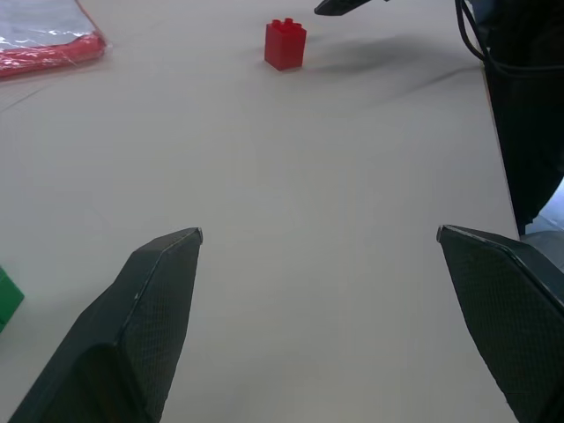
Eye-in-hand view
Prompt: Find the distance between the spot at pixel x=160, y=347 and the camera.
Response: 68 mm.

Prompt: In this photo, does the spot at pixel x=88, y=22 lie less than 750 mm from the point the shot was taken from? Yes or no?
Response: Yes.

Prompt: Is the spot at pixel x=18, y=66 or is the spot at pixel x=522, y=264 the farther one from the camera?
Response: The spot at pixel x=18, y=66.

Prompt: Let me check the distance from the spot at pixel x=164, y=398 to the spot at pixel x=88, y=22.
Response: 414 mm.

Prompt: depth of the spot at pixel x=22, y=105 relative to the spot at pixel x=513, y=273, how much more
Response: 200 mm.

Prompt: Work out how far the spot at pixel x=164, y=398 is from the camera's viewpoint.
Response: 70 mm.

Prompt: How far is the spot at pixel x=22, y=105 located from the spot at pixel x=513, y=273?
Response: 335 mm.

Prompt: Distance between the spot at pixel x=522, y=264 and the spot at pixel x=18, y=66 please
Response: 388 mm.

